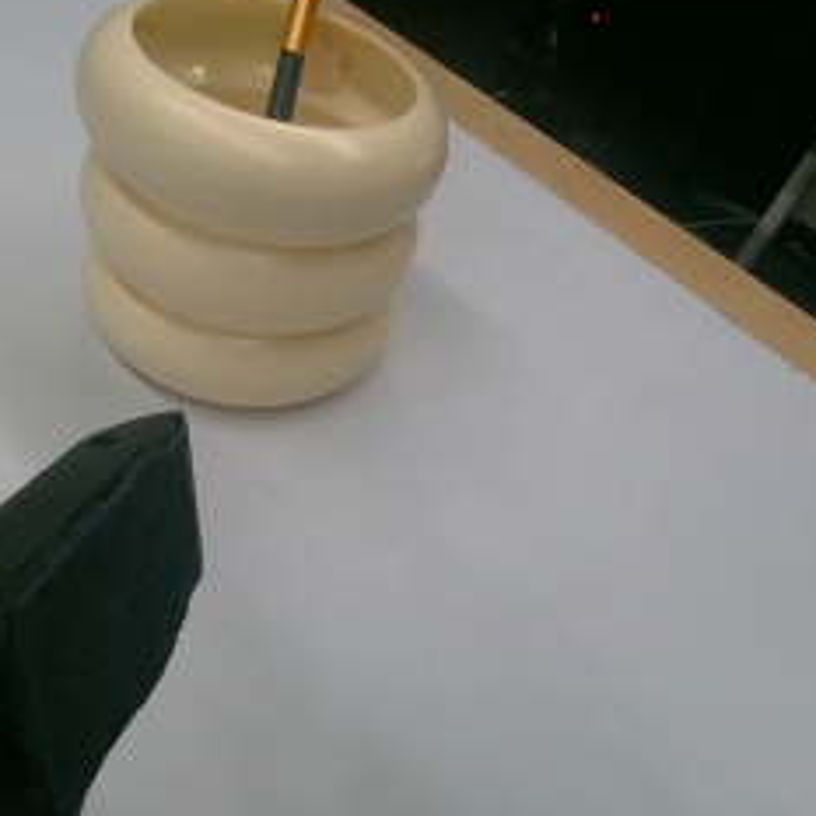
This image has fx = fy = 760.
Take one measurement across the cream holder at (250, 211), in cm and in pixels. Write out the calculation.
Physical size: about 9.6 cm
Edges: (82, 197), (425, 197)
Size in pixels = 425 - 82 = 343 px
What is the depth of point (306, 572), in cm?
21.8
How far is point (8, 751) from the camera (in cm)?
6.0
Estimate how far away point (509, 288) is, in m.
0.347
